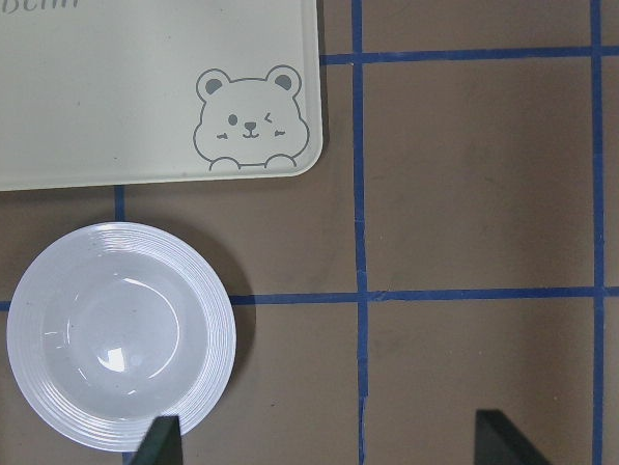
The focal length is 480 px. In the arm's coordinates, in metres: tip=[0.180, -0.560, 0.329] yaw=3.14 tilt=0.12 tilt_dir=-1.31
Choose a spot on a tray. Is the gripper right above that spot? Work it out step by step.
Tray: pixel (81, 92)
Spot straight below the gripper: (313, 315)
Error right in the picture ≈ -0.228 m
Error up in the picture ≈ 0.227 m
Picture right, in the arm's axes = (cos(yaw), sin(yaw)) = (cos(3.14), sin(3.14)) = (-1.000, 0.002)
Picture up, in the arm's axes = (-sin(yaw), cos(yaw)) = (-0.002, -1.000)
Move = error right × picture right + error up × picture up = -0.228 × (-1.000, 0.002) + 0.227 × (-0.002, -1.000) = (0.228, -0.227) m
New position = tip + move = (0.180, -0.560) + (0.228, -0.227) = (0.408, -0.787) m
Distance to move = √(0.228² + (-0.227)²) = 0.322 m
Lined up (within 0.02 m)? 0.322 ≥ 0.02, so no
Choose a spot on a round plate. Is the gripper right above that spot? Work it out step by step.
Round plate: pixel (122, 337)
Spot straight below the gripper: (313, 315)
Error right in the picture ≈ -0.193 m
Error up in the picture ≈ -0.019 m
Picture right, in the arm's axes = (cos(yaw), sin(yaw)) = (cos(3.14), sin(3.14)) = (-1.000, 0.002)
Picture up, in the arm's axes = (-sin(yaw), cos(yaw)) = (-0.002, -1.000)
Move = error right × picture right + error up × picture up = -0.193 × (-1.000, 0.002) + (-0.019) × (-0.002, -1.000) = (0.193, 0.019) m
New position = tip + move = (0.180, -0.560) + (0.193, 0.019) = (0.373, -0.541) m
Distance to move = √(0.193² + 0.019²) = 0.194 m
Lined up (within 0.02 m)? 0.194 ≥ 0.02, so no
